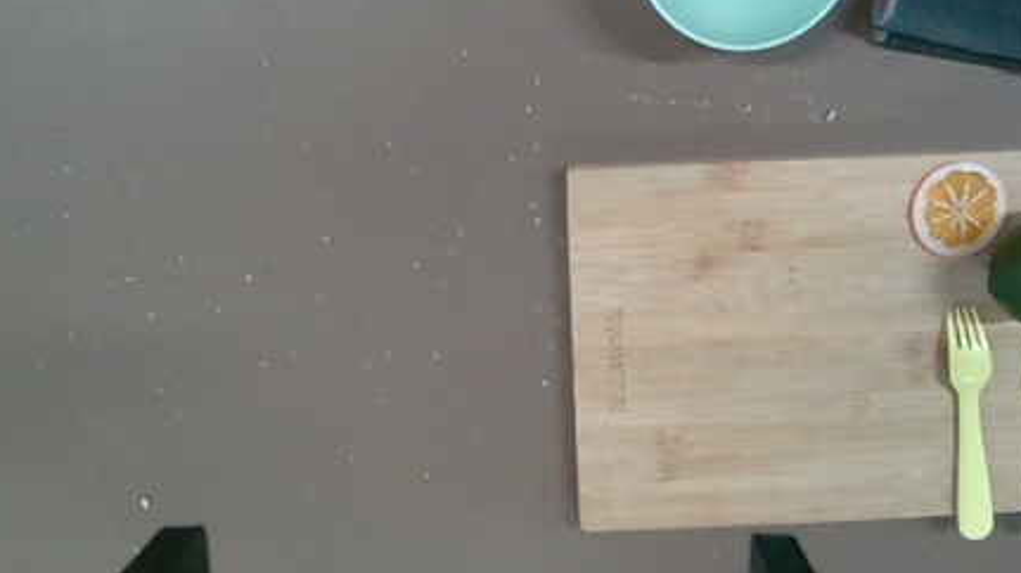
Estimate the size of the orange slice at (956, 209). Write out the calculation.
Real size ≈ 5.6 cm
Edge pixels: (910, 209), (1005, 209)
Apparent size = 1005 - 910 = 95 px
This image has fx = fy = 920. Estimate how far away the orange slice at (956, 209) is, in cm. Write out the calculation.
Distance from the camera = focal length * real size / apparent size = 920 * 5.6 / 95 = 54.2 cm
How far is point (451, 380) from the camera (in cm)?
58.1
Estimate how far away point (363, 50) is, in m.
0.537
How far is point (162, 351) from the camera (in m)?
0.577
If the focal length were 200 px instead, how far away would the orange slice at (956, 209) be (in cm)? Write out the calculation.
Distance from the camera = focal length * real size / apparent size = 200 * 5.6 / 95 = 11.8 cm
